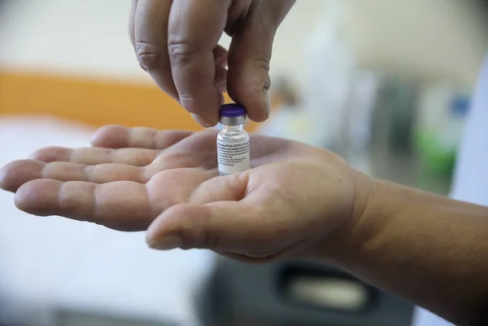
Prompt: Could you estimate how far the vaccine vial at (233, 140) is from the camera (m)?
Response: 0.409 m.

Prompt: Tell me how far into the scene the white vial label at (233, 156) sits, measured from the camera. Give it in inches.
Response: 16.0 in.

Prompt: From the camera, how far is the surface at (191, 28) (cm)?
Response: 36.3 cm.

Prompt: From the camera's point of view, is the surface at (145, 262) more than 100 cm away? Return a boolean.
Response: False

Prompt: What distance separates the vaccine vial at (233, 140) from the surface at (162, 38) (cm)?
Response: 6.8 cm.

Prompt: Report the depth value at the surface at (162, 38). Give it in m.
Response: 0.374 m.

